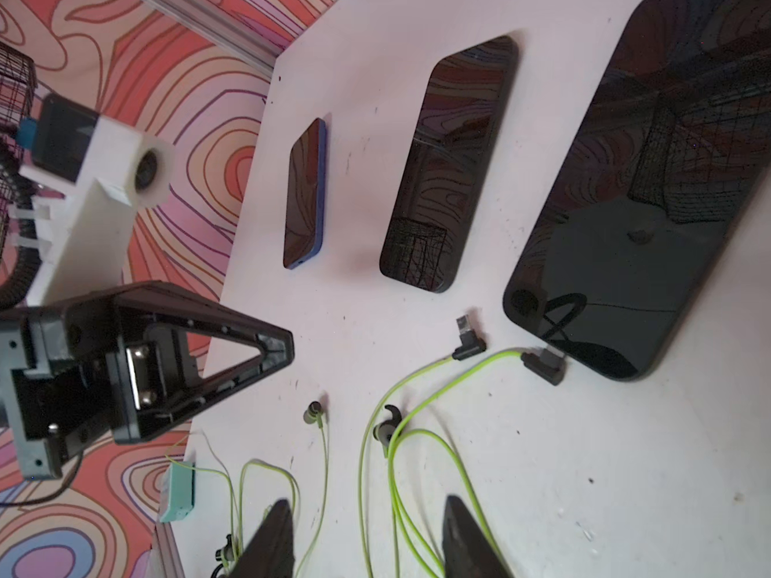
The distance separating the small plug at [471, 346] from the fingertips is fourteen centimetres.
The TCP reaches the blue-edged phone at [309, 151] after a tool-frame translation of seven centimetres left, three centimetres up and thirty-nine centimetres forward.
